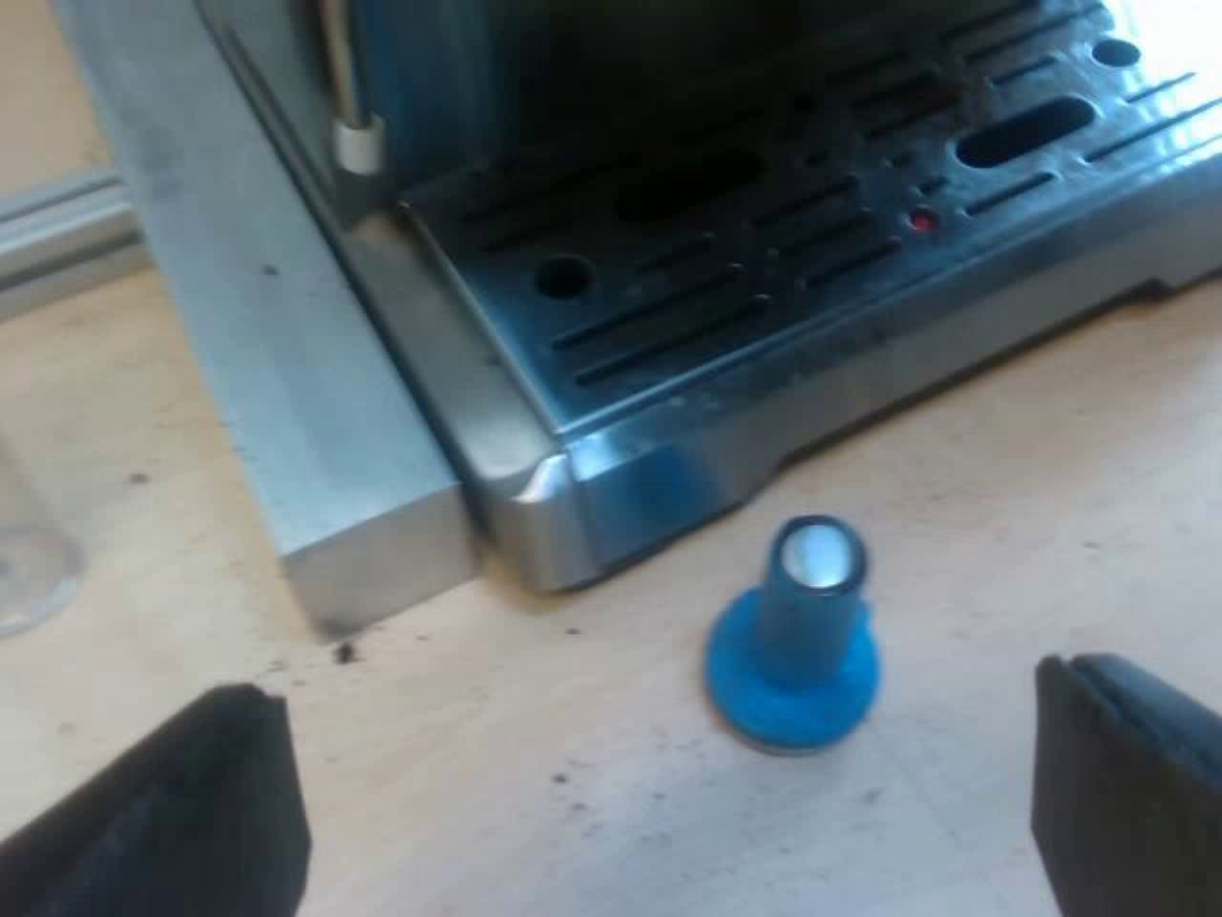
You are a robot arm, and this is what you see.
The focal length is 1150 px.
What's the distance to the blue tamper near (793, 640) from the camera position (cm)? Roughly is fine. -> 30 cm
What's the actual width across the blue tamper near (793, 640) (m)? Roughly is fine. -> 0.05 m
